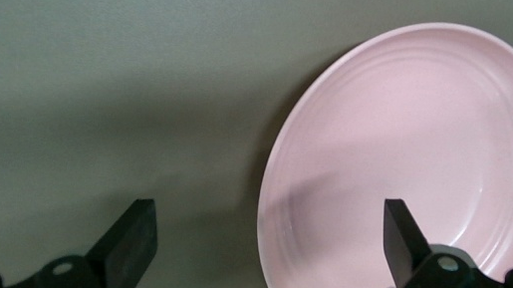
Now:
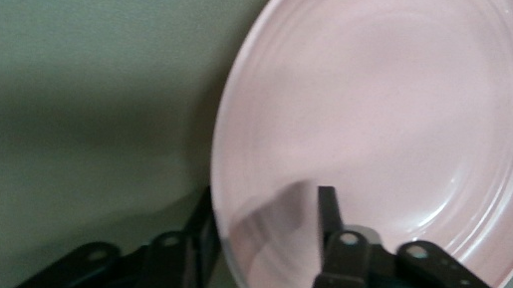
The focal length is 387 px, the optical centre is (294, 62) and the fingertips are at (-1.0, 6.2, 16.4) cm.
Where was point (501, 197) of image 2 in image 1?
[512, 224]
